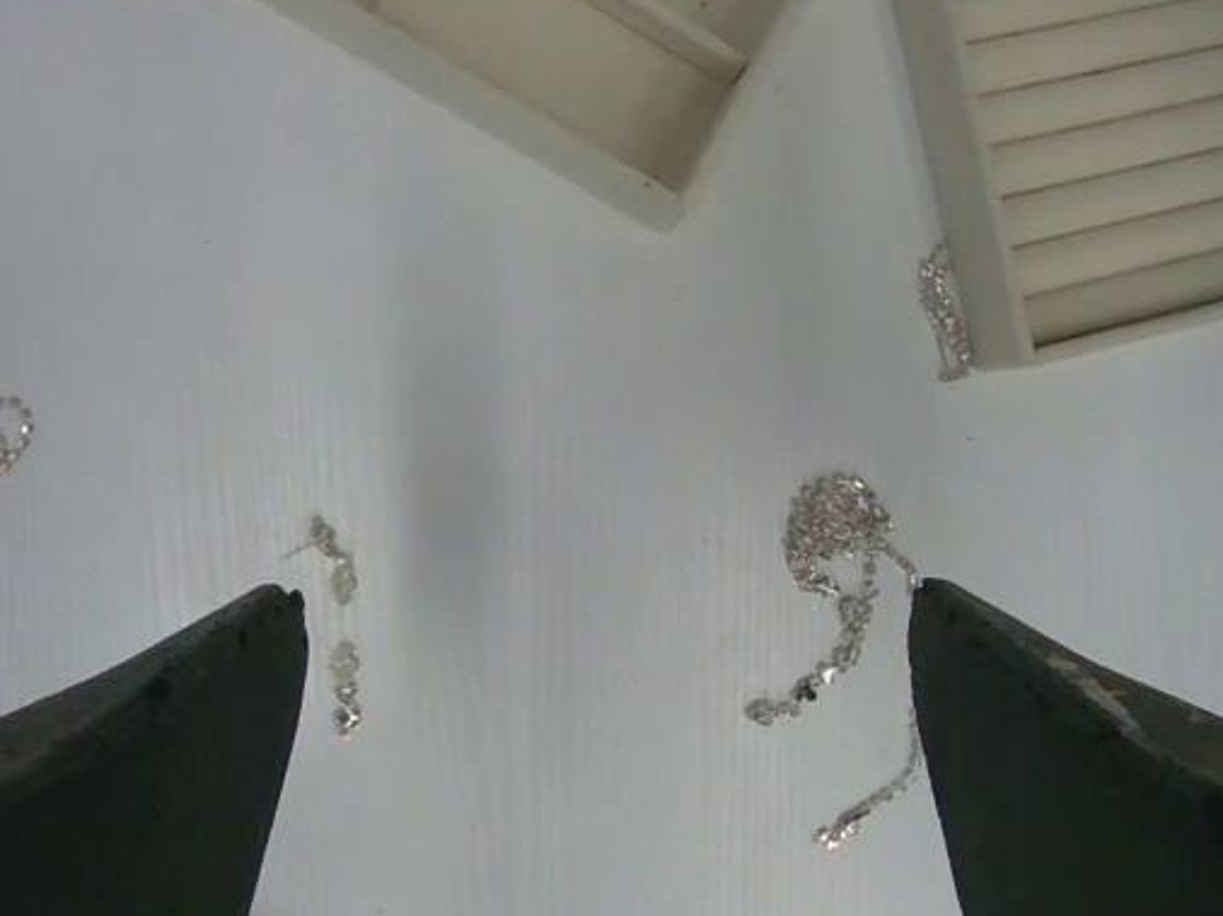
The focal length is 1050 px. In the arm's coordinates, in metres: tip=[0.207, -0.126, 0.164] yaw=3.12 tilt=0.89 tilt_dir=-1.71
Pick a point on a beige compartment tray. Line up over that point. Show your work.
Beige compartment tray: at (574, 15)
Going straight down, the gripper lands at: (529, 542)
Gap right in the image ≈ 0.013 m
Gap up in the image ≈ 0.150 m
Image right, in the arm's axes = (cos(yaw), sin(yaw)) = (cos(3.12), sin(3.12)) = (-1.000, 0.022)
Image up, in the arm's axes = (-sin(yaw), cos(yaw)) = (-0.022, -1.000)
Move = gap right * image right + gap up * image up = 0.013 * (-1.000, 0.022) + 0.150 * (-0.022, -1.000) = (-0.016, -0.150) m
New position = tip + move = (0.207, -0.126) + (-0.016, -0.150) = (0.191, -0.276) m
Length of the move = sqrt((-0.016)^2 + (-0.150)^2) = 0.151 m
Lined up before the move (within 0.02 m)? 0.151 >= 0.02, so no
